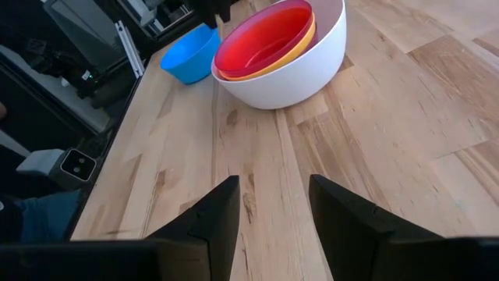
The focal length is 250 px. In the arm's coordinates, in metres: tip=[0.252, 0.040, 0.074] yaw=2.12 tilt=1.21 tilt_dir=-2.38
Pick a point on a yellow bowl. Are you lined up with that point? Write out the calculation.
Yellow bowl: pixel (295, 51)
Going straight down, the gripper lands at: (337, 258)
Error right in the image ≈ 0.018 m, ignoring height (the point only appears left of the landing spot because of the viewpoint)
Error up in the image ≈ 0.162 m
Image right, in the arm's axes = (cos(yaw), sin(yaw)) = (cos(2.12), sin(2.12)) = (-0.522, 0.853)
Image up, in the arm's axes = (-sin(yaw), cos(yaw)) = (-0.853, -0.522)
Move = error right · image right + error up · image up = 0.018 · (-0.522, 0.853) + 0.162 · (-0.853, -0.522) = (-0.148, -0.069) m
Target = tip + move = (0.252, 0.040) + (-0.148, -0.069) = (0.104, -0.029) m
Distance to move = √((-0.148)² + (-0.069)²) = 0.163 m
Lined up (within 0.02 m)? 0.163 ≥ 0.02, so no
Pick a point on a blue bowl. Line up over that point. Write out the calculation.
Blue bowl: pixel (185, 62)
Going straight down, the gripper lands at: (337, 258)
Error right in the image ≈ -0.151 m
Error up in the image ≈ 0.311 m
Image right, in the arm's axes = (cos(yaw), sin(yaw)) = (cos(2.12), sin(2.12)) = (-0.522, 0.853)
Image up, in the arm's axes = (-sin(yaw), cos(yaw)) = (-0.853, -0.522)
Move = error right · image right + error up · image up = -0.151 · (-0.522, 0.853) + 0.311 · (-0.853, -0.522) = (-0.186, -0.291) m
Target = tip + move = (0.252, 0.040) + (-0.186, -0.291) = (0.066, -0.251) m
Distance to move = √((-0.186)² + (-0.291)²) = 0.345 m
Lined up to begin with (within 0.02 m)? 0.345 ≥ 0.02, so no
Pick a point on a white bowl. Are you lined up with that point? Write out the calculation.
White bowl: pixel (274, 90)
Going straight down, the gripper lands at: (337, 258)
Error right in the image ≈ -0.015 m
Error up in the image ≈ 0.152 m
Image right, in the arm's axes = (cos(yaw), sin(yaw)) = (cos(2.12), sin(2.12)) = (-0.522, 0.853)
Image up, in the arm's axes = (-sin(yaw), cos(yaw)) = (-0.853, -0.522)
Move = error right · image right + error up · image up = -0.015 · (-0.522, 0.853) + 0.152 · (-0.853, -0.522) = (-0.122, -0.092) m
Target = tip + move = (0.252, 0.040) + (-0.122, -0.092) = (0.130, -0.052) m
Distance to move = √((-0.122)² + (-0.092)²) = 0.153 m
Lined up (within 0.02 m)? 0.153 ≥ 0.02, so no
